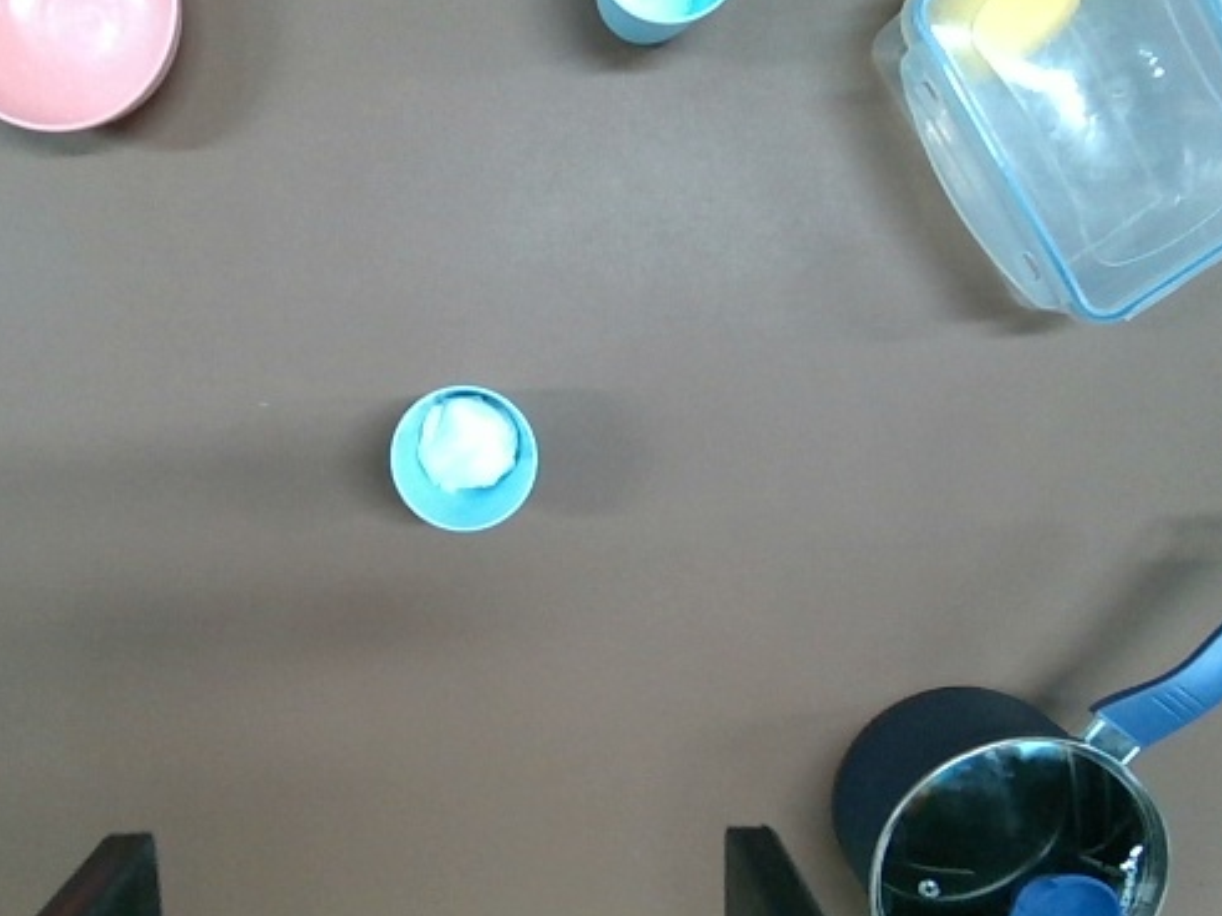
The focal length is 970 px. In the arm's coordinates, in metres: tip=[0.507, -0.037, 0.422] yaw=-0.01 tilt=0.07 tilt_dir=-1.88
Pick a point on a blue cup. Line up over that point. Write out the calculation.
Blue cup: pixel (471, 501)
Where the gripper would land: (498, 462)
Offset right in the picture ≈ -0.015 m
Offset up in the picture ≈ -0.020 m
Picture right, in the arm's axes = (cos(yaw), sin(yaw)) = (cos(-0.01), sin(-0.01)) = (1.000, -0.010)
Picture up, in the arm's axes = (-sin(yaw), cos(yaw)) = (0.010, 1.000)
Move = offset right × picture right + offset up × picture up = -0.015 × (1.000, -0.010) + (-0.020) × (0.010, 1.000) = (-0.015, -0.020) m
New position = tip + move = (0.507, -0.037) + (-0.015, -0.020) = (0.492, -0.057) m
Distance to move = √((-0.015)² + (-0.020)²) = 0.025 m
Lined up before the move (within 0.02 m)? 0.025 ≥ 0.02, so no
